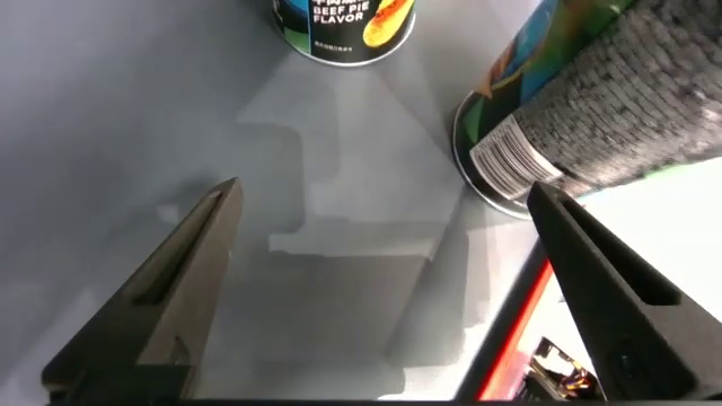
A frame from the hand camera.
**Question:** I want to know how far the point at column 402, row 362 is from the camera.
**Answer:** Its depth is about 14.5 cm.

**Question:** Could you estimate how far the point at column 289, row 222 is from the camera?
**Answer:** I'd say 15.4 cm.

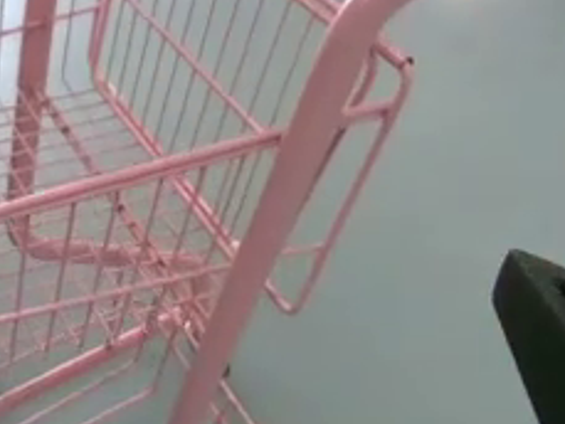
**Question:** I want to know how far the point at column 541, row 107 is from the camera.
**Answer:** Its depth is about 192.5 cm.

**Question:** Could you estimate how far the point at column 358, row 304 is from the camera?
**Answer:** I'd say 144.0 cm.

